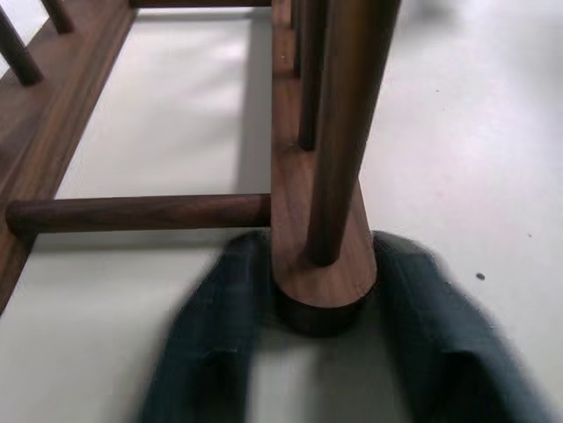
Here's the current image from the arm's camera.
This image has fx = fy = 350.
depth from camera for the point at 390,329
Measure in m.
0.082 m
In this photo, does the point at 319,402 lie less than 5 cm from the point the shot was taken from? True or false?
false
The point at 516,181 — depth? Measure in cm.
11.6 cm
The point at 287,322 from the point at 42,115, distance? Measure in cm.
9.9 cm
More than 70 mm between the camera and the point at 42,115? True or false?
true
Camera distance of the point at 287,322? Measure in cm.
8.4 cm
